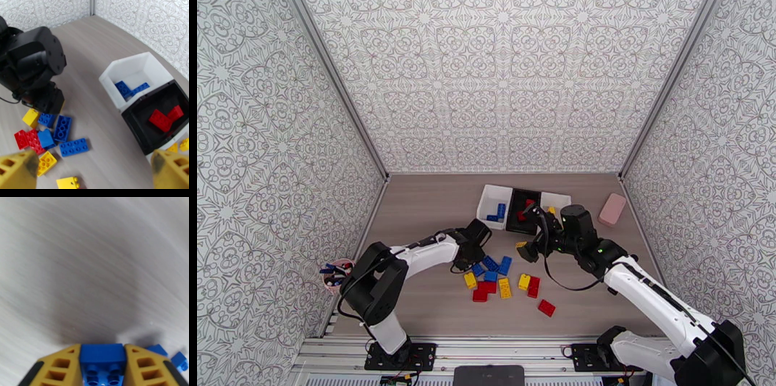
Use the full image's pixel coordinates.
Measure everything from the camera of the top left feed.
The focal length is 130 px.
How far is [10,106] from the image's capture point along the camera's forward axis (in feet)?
1.13

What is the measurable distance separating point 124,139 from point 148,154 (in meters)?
0.08

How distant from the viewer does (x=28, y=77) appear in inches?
6.22

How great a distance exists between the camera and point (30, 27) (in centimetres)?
57.1

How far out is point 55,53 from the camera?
0.16m

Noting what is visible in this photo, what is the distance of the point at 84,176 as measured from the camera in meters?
0.25

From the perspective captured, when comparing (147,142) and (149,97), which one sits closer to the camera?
(147,142)

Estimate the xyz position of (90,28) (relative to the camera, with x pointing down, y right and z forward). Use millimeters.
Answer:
(-325, -19, 584)

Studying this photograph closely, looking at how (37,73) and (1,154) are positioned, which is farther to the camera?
(1,154)

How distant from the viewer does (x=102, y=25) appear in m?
0.61

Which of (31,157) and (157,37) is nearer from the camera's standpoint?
(31,157)

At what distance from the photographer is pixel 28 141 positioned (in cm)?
27.5

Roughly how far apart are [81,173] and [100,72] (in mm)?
307

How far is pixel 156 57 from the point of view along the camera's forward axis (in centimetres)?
48.1

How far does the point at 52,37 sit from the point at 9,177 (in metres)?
0.16

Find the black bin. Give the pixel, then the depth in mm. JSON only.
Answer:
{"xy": [171, 96], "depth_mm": 333}

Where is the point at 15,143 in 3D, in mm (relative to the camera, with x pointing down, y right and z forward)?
(133, -219, 285)

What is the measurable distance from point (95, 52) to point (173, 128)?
37.6cm
